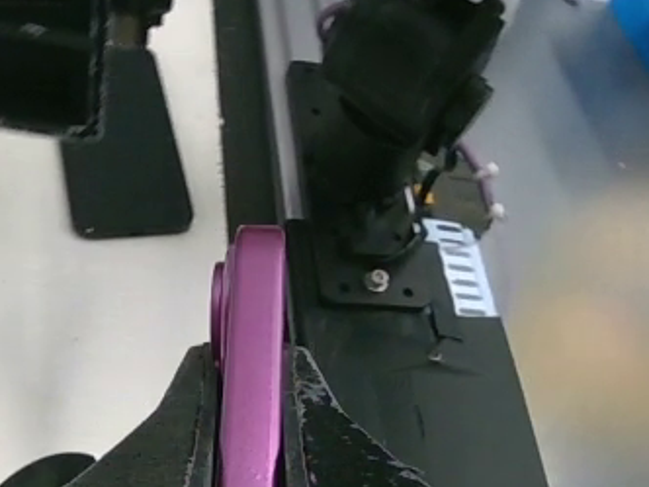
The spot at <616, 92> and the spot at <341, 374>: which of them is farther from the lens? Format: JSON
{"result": "spot at <616, 92>"}
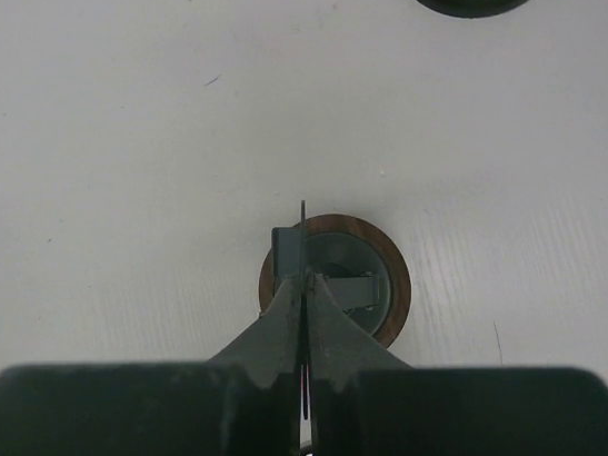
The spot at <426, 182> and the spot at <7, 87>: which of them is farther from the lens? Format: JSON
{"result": "spot at <7, 87>"}
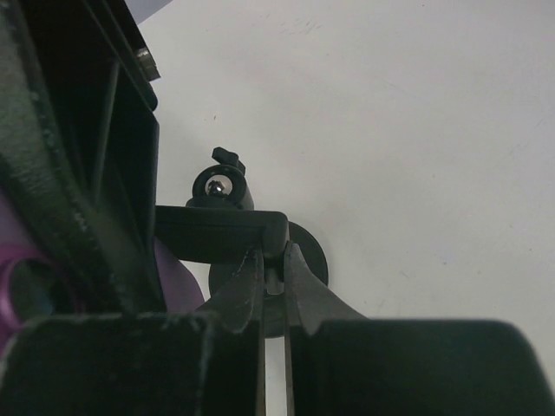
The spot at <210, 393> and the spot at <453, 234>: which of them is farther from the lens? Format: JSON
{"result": "spot at <453, 234>"}
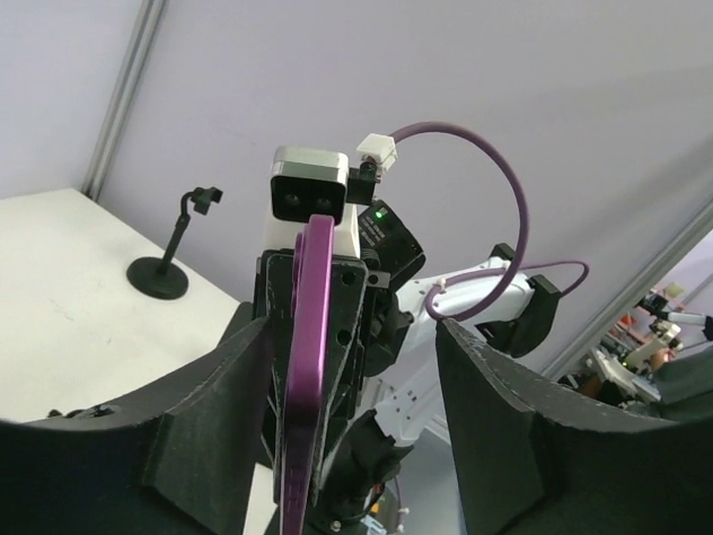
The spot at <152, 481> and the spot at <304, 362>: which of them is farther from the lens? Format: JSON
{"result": "spot at <304, 362>"}
